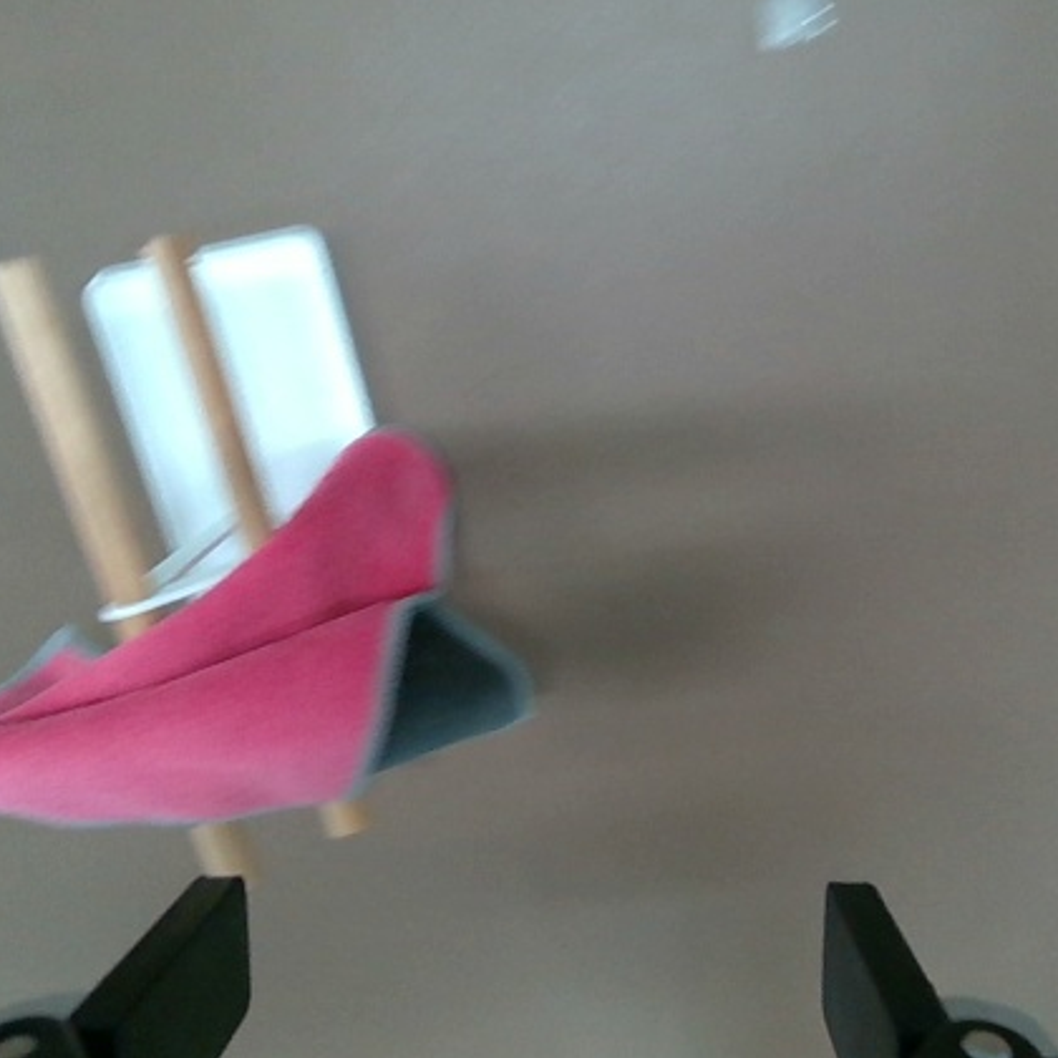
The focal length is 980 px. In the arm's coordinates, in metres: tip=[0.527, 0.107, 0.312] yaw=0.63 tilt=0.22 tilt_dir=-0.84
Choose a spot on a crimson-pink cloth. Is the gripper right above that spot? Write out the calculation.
Crimson-pink cloth: at (245, 706)
Spot straight below the gripper: (564, 459)
Error right in the picture ~ -0.109 m
Error up in the picture ~ -0.047 m
Picture right, in the arm's axes = (cos(yaw), sin(yaw)) = (cos(0.63), sin(0.63)) = (0.808, 0.589)
Picture up, in the arm's axes = (-sin(yaw), cos(yaw)) = (-0.589, 0.808)
Move = error right * picture right + error up * picture up = -0.109 * (0.808, 0.589) + (-0.047) * (-0.589, 0.808) = (-0.060, -0.102) m
New position = tip + move = (0.527, 0.107) + (-0.060, -0.102) = (0.467, 0.005) m
Length of the move = sqrt((-0.060)**2 + (-0.102)**2) = 0.118 m
Lined up (within 0.02 m)? 0.118 >= 0.02, so no
